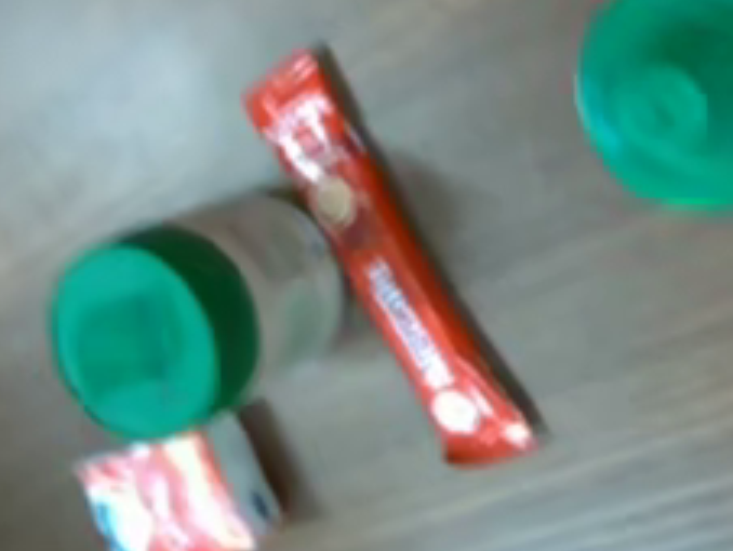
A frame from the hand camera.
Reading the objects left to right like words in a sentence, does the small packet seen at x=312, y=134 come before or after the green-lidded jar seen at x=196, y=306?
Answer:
after
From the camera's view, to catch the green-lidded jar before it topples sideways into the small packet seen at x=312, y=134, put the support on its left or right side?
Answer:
right
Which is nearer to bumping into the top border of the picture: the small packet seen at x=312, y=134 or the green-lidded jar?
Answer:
the small packet
